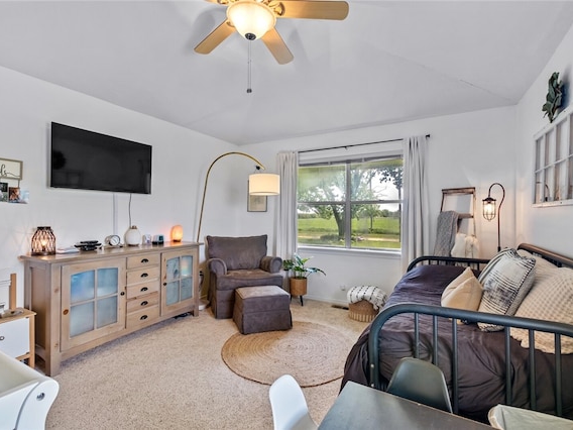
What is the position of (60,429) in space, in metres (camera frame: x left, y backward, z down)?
(1.34, -1.68, 1.27)

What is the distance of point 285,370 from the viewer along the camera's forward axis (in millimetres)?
2366

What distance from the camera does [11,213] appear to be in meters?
2.42

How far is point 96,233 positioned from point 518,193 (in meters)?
4.51

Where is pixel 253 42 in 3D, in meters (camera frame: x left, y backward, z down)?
(0.30, -2.63, -1.57)

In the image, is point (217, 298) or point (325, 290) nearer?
point (217, 298)

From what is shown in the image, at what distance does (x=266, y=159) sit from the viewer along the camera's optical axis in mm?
4743

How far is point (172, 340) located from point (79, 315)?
86 centimetres

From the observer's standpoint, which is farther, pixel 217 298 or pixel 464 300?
pixel 217 298

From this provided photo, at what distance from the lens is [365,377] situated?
147 centimetres

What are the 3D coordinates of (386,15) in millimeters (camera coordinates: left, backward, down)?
(-746, -2180, -1487)

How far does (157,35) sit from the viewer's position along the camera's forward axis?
2.40 meters

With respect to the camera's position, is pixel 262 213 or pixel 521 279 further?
pixel 262 213

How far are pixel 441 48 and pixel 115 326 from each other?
12.4 ft

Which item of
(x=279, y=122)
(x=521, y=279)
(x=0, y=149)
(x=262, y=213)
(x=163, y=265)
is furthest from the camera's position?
(x=262, y=213)

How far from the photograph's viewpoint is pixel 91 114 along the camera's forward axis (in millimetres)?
2976

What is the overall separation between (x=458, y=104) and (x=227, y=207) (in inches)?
137

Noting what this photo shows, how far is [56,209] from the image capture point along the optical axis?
273 centimetres

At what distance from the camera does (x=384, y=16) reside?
7.20ft

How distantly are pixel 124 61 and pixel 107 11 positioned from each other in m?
0.50

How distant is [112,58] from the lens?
2.53 meters

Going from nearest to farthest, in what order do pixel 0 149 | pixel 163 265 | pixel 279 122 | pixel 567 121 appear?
pixel 567 121
pixel 0 149
pixel 163 265
pixel 279 122

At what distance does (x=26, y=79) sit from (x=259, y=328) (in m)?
3.19
